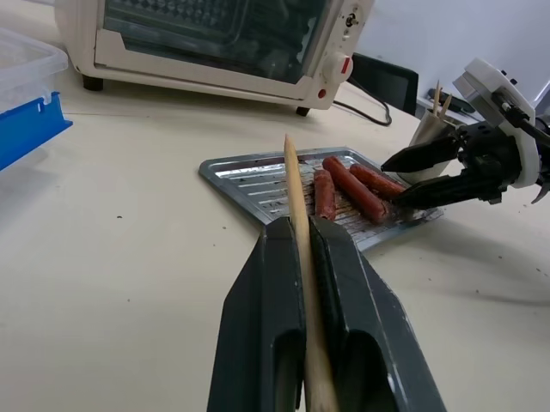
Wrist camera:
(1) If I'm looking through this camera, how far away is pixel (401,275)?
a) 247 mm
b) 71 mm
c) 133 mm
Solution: a)
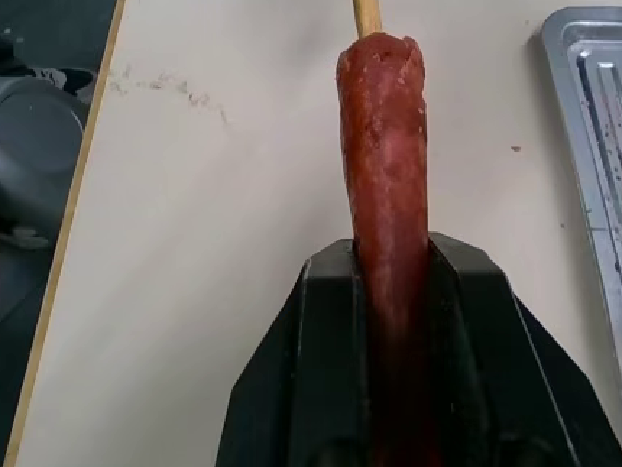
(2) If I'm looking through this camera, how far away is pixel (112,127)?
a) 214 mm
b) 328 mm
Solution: a)
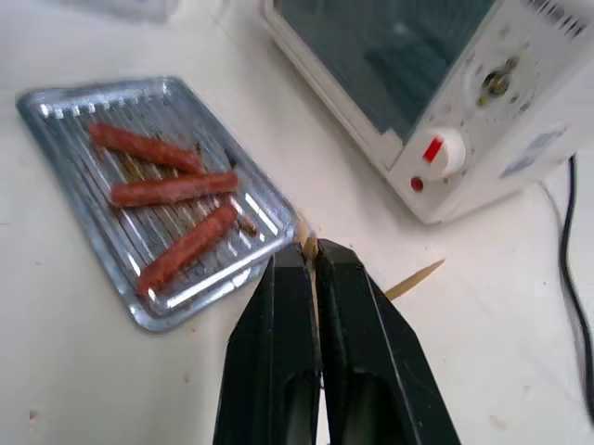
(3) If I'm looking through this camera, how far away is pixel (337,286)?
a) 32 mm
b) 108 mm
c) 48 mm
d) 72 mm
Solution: d)
